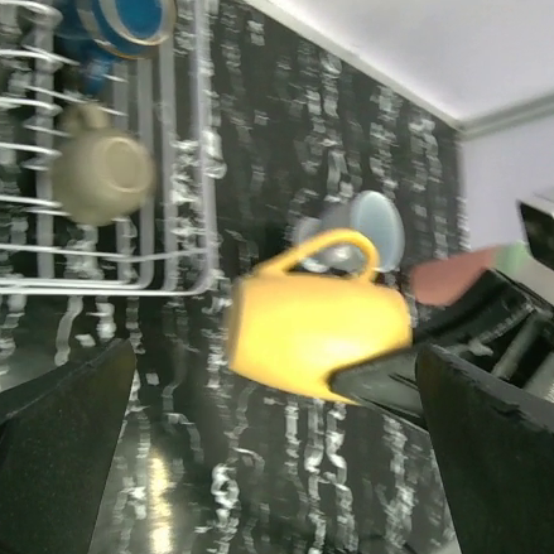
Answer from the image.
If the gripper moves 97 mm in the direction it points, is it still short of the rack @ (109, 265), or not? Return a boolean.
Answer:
true
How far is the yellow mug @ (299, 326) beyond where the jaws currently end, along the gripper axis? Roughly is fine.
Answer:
89 mm
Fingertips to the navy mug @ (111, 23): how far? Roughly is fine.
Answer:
285 mm
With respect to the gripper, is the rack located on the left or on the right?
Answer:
left
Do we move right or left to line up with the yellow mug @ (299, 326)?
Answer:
right
